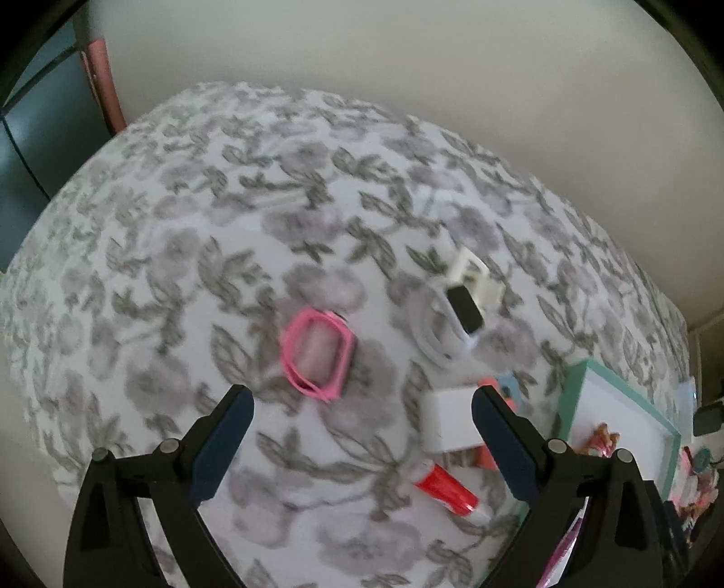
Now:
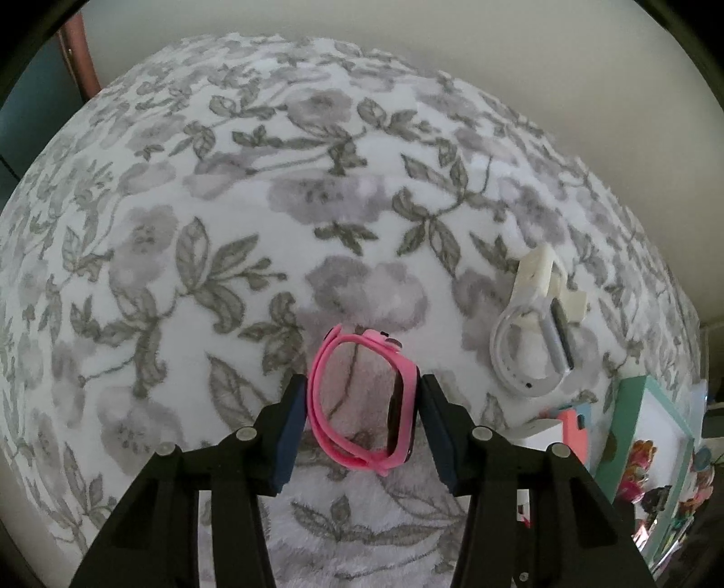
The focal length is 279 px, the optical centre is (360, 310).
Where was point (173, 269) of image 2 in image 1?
[195, 271]
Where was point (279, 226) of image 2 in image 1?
[267, 245]
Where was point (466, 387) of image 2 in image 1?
[392, 354]
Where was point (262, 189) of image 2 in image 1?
[257, 220]
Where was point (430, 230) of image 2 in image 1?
[373, 245]
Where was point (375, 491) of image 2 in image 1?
[319, 427]
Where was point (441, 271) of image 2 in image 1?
[378, 273]
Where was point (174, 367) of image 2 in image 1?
[190, 333]
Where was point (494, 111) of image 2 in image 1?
[451, 147]
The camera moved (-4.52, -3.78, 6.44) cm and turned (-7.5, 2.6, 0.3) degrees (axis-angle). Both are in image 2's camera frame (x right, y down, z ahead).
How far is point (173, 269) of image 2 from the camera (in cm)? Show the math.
Same point in image 1: (195, 271)
Lens distortion: too large to triangulate
Depth by eye ≈ 14.3 cm
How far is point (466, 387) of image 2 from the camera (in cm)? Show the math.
Same point in image 1: (392, 354)
Lens distortion: too large to triangulate
Depth by eye ≈ 14.7 cm
